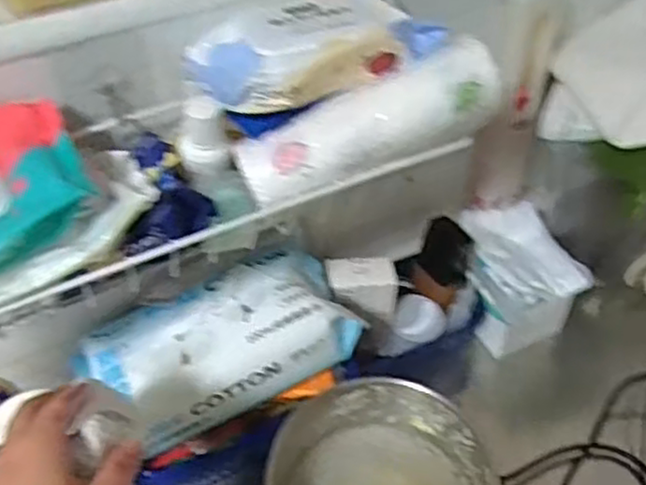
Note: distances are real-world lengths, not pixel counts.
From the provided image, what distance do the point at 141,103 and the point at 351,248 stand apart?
0.926 feet

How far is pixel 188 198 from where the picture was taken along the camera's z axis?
0.443 metres

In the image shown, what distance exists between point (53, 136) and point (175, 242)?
0.099 meters

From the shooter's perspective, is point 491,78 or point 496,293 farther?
point 496,293

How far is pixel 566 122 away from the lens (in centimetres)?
64.8

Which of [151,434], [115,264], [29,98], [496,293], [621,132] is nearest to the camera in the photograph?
[115,264]

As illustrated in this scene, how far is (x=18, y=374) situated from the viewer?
627 mm

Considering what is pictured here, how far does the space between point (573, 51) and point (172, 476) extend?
1.703 ft

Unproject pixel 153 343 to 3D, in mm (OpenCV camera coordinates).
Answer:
(-140, 83, 591)

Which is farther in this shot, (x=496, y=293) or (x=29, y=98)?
(x=496, y=293)

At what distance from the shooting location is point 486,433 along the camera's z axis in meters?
1.129

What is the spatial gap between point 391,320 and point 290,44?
13.50 inches

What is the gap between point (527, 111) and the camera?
68.3 cm

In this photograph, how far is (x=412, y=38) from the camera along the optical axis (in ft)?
1.550

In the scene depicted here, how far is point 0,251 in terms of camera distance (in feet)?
1.269

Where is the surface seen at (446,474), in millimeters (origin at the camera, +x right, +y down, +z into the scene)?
(104, 195, 603)

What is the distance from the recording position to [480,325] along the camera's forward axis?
2.468ft

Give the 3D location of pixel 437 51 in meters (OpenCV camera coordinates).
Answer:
(0.076, -0.127, 0.472)

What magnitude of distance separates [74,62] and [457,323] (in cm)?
43.5

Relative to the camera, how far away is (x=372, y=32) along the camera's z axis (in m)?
0.455

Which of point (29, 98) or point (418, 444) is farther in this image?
point (418, 444)

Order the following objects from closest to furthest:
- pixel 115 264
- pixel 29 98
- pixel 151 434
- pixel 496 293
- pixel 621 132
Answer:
pixel 115 264 → pixel 29 98 → pixel 151 434 → pixel 621 132 → pixel 496 293

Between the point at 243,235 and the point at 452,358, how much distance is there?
36.4 centimetres
